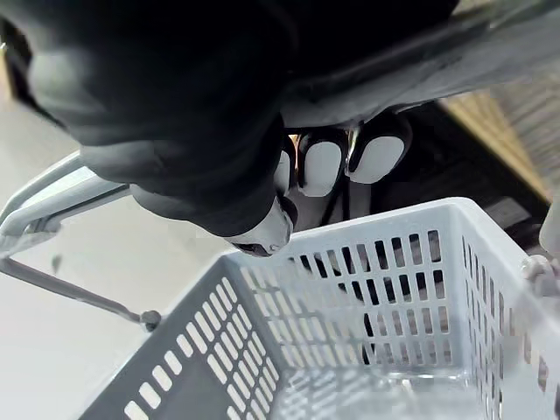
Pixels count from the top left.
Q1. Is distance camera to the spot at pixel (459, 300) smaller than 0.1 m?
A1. no

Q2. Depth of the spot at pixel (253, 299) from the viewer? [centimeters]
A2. approx. 34.2 cm

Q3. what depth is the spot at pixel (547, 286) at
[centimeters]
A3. approx. 13.4 cm

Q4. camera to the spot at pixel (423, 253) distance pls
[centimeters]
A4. approx. 26.9 cm

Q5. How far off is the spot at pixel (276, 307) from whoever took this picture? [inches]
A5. approx. 13.4 in

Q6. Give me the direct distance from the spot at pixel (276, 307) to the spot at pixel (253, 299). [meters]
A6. approx. 0.031 m

